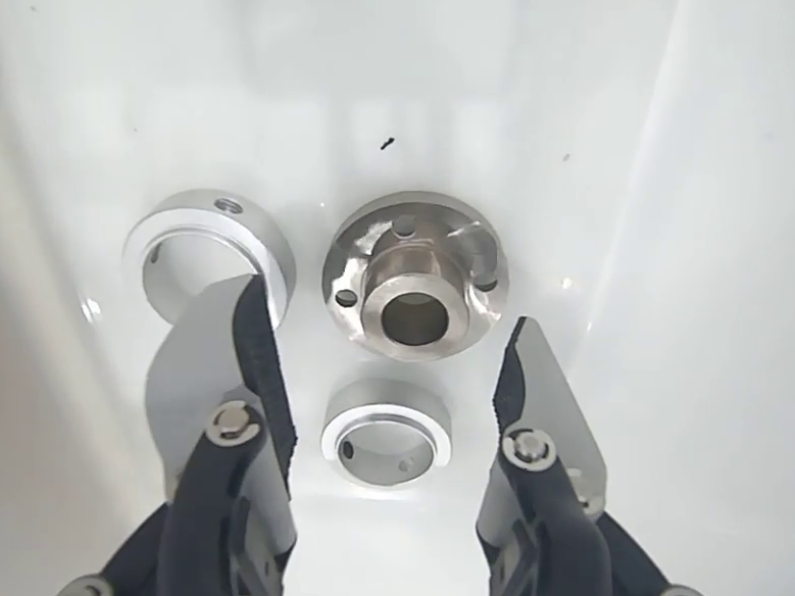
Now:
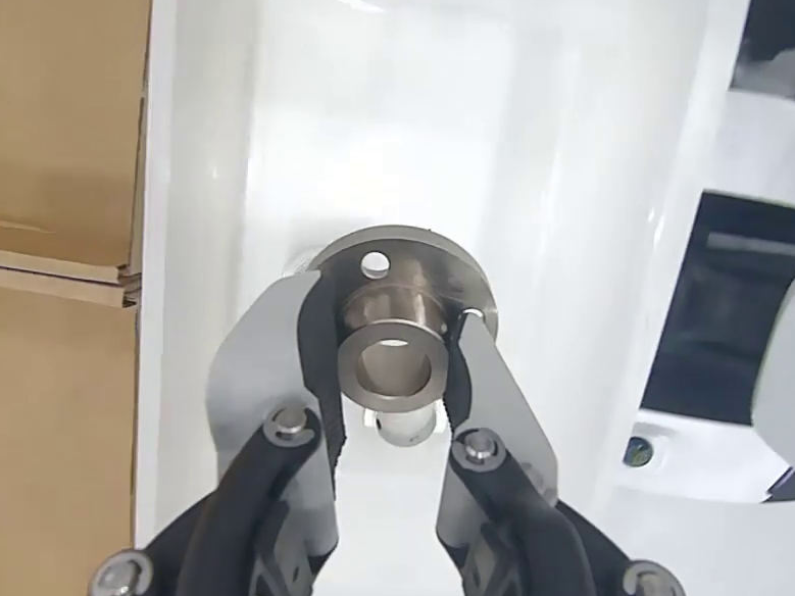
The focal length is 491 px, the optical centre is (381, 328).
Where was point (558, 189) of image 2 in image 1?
[695, 9]
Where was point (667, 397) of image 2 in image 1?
hidden
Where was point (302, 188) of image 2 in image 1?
[116, 81]
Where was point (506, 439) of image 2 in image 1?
moved
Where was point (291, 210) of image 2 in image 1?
[111, 131]
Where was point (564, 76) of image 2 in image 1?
out of view
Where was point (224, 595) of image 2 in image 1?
on the gripper
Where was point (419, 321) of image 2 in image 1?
moved
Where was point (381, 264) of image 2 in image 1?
moved
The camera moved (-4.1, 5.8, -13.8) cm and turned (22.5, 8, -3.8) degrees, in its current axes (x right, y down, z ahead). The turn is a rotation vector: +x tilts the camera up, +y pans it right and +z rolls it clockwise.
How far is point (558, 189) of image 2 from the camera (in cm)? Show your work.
In image 1: (695, 9)
Lens distortion: too large to triangulate
Depth by eye ≈ 27.6 cm
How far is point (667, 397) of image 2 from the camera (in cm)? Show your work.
In image 1: hidden, so can't triangulate
Depth by eye ≈ 68.6 cm
